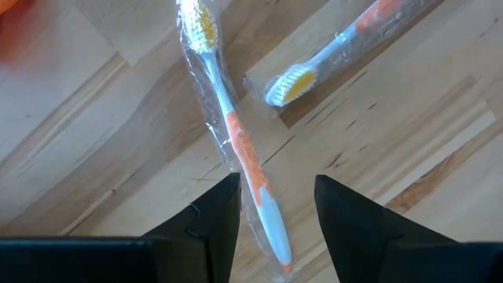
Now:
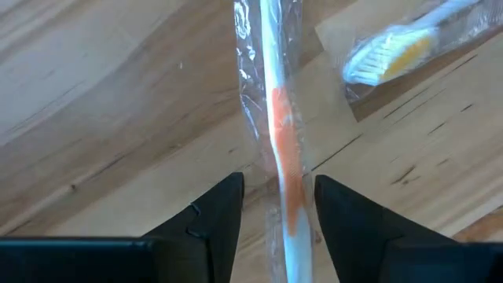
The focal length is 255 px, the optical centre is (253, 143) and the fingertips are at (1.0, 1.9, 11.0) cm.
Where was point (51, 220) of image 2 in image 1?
[104, 212]
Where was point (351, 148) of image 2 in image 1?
[289, 146]
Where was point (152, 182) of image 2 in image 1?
[159, 185]
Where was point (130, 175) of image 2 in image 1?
[145, 181]
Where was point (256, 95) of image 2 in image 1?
[214, 121]
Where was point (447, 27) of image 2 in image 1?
[323, 64]
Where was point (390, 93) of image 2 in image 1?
[308, 105]
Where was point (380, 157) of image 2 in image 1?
[311, 149]
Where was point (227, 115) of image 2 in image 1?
[199, 136]
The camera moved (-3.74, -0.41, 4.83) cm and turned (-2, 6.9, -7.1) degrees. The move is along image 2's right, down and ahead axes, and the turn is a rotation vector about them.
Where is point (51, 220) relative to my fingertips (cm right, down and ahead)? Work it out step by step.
Same point in image 1: (104, 212)
Lens distortion: small
Without the rotation = (104, 212) rotated by (2, -6.9, 7.1) degrees = (53, 186)
Parallax in y = 186 − 220 = -34 px
Pixels from centre = 186 − 143 = 43 px
Depth = (focal length × move down − pixels from centre × move ahead) ÷ parallax = (255 × (-0.41) − 43 × 4.83) ÷ (-34) = (-104.55 − 207.69) ÷ (-34) = -312.24 ÷ (-34) = 9.2 cm
Right of the camera = (x − centre x) × depth ÷ focal length = (51 − 253) × 9.2 ÷ 255 = -7.3 cm
Down from the camera = (y − centre y) × depth ÷ focal length = (220 − 143) × 9.2 ÷ 255 = 2.8 cm
From the fingertips = (right, down, depth) − fingertips = (-7.3, 2.8, 9.2) − (1.0, 1.9, 11.0) = (-8.3, 0.9, -1.8) cm
Is that point where the fingertips would close? no
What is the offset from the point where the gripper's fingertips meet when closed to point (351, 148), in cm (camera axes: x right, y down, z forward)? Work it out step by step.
Same point in image 1: (289, 146)
Lens distortion: small
Without the rotation = (289, 146) rotated by (2, -6.9, 7.1) degrees = (258, 140)
Parallax in x = 258 − 351 = -93 px
Pixels from centre = 258 − 253 = 5 px
Depth = (focal length × move right − pixels from centre × move ahead) ÷ parallax = (255 × (-3.74) − 5 × 4.83) ÷ (-93) = (-953.7 − 24.15) ÷ (-93) = -977.85 ÷ (-93) = 10.5 cm
Right of the camera = (x − centre x) × depth ÷ focal length = (351 − 253) × 10.5 ÷ 255 = 4.0 cm
Down from the camera = (y − centre y) × depth ÷ focal length = (148 − 143) × 10.5 ÷ 255 = 0.2 cm
From the fingertips = (right, down, depth) − fingertips = (4.0, 0.2, 10.5) − (1.0, 1.9, 11.0) = (3.0, -1.7, -0.5) cm
Is that point where the fingertips would close? maybe
